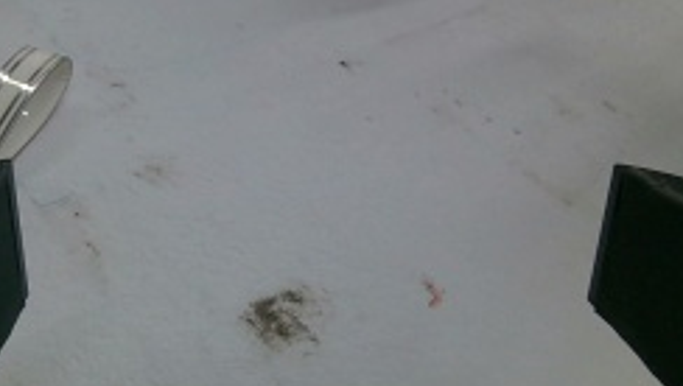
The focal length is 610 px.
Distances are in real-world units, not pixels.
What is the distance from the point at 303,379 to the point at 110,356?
0.055 m

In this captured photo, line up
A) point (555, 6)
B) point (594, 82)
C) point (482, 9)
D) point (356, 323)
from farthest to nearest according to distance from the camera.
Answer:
point (555, 6) → point (482, 9) → point (594, 82) → point (356, 323)

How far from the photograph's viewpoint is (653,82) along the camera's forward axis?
381 mm

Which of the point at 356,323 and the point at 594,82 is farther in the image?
the point at 594,82

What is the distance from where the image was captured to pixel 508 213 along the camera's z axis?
25.7 centimetres

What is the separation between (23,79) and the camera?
203 mm

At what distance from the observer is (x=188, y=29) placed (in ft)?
0.964

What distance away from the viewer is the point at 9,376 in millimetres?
151

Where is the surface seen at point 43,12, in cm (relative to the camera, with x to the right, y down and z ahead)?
(-14.4, -8.7, 27.2)

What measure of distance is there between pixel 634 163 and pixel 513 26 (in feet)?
0.411

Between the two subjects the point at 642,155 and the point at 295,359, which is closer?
the point at 295,359

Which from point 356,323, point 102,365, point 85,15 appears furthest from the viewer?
point 85,15

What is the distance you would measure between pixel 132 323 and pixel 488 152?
0.580 feet

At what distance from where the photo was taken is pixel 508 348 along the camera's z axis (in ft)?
0.683

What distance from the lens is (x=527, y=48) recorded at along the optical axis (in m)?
0.373

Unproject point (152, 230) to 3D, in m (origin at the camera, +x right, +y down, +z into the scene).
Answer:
(-0.064, 0.013, 0.199)

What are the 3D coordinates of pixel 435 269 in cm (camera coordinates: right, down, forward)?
(3.2, 2.7, 22.3)

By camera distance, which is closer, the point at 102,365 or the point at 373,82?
the point at 102,365

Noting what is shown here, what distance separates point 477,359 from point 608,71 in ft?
0.804

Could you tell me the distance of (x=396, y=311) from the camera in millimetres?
205

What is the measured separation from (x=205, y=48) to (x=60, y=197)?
118 millimetres

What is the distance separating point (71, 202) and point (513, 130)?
0.206m

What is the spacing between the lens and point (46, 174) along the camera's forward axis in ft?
0.665
